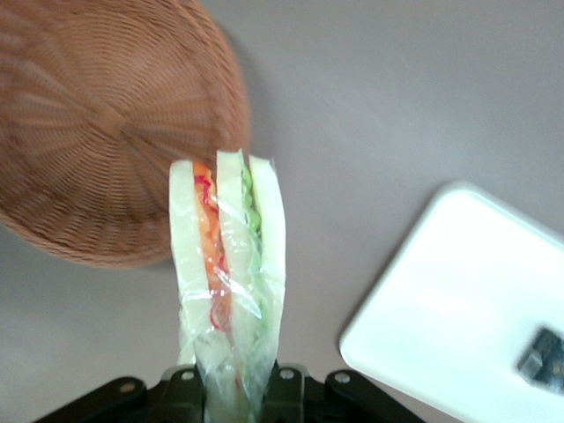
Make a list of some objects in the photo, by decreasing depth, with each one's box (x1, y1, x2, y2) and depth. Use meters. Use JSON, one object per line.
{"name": "white tray", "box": [340, 183, 564, 423], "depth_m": 0.433}
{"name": "small black object", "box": [517, 328, 564, 394], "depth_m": 0.423}
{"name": "brown wicker basket", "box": [0, 0, 249, 268], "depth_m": 0.355}

